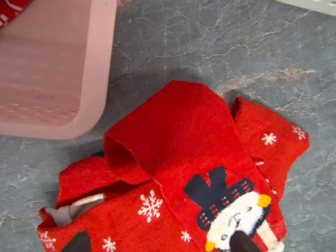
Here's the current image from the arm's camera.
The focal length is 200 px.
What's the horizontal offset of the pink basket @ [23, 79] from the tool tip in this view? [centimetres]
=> Approximately 10.6cm to the left.
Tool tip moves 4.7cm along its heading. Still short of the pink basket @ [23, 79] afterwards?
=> Yes.
